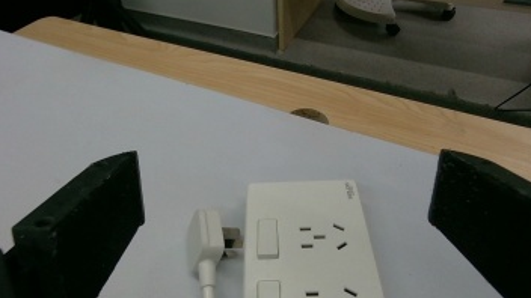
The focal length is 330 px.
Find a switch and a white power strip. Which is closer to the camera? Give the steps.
Switch: at (267, 225), depth ≈ 23.2 cm
White power strip: at (313, 280), depth ≈ 20.5 cm
Compare the depths: 20.5 < 23.2
Answer: white power strip
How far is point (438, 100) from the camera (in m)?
1.32
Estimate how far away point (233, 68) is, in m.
0.45
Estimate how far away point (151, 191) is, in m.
0.29
